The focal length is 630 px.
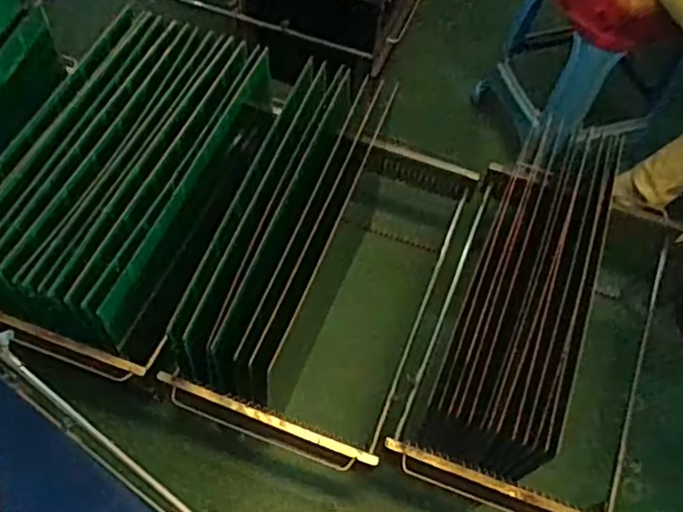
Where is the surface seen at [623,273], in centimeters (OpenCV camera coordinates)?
(69.5, 5.7, 160.0)

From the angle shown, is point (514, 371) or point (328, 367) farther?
point (328, 367)

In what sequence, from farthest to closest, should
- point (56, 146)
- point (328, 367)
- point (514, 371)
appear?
1. point (328, 367)
2. point (56, 146)
3. point (514, 371)

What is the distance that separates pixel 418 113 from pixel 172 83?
91.2cm

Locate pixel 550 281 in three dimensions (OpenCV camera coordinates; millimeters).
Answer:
(349, 51, 1077)

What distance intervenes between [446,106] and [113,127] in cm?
110.0

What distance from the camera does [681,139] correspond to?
62.53 inches

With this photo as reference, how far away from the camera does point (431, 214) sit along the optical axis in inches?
61.59

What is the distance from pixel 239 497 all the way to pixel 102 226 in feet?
1.993

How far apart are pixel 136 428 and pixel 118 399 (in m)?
0.072

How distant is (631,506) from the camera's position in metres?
1.256

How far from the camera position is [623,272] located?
1600mm

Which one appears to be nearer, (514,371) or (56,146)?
(514,371)

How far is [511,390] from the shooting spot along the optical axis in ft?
3.316

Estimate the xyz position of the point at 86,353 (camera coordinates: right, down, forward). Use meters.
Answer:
(-0.459, 0.180, 1.087)

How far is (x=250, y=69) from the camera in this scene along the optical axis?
1319 mm

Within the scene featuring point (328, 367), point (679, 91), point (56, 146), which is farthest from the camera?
point (679, 91)

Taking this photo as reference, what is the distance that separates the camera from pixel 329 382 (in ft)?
4.880

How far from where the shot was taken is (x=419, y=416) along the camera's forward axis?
3.595 feet

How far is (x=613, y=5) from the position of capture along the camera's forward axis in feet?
4.659

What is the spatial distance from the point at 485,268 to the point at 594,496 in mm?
572

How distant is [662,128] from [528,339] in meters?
1.086
